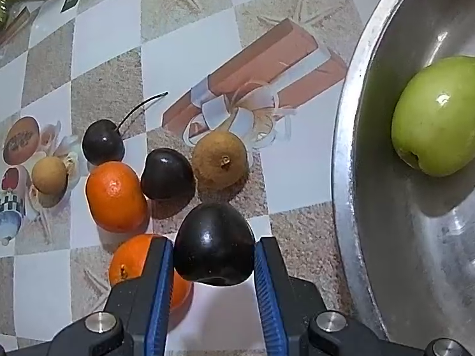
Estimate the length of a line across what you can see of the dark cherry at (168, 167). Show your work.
Actual size ≈ 2.6 cm
Edges: (168, 148), (168, 200)
Size in the image = 200 - 148 = 52 px
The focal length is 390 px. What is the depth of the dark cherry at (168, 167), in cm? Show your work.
Depth = focal length · actual size / size in the image = 390 · 2.6 / 52 = 19.5 cm
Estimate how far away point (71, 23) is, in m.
0.302
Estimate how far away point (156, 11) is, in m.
0.254
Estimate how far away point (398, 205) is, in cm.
14.1
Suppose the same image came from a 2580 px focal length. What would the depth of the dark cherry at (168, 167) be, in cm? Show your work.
Depth = focal length · actual size / size in the image = 2580 · 2.6 / 52 = 129.0 cm
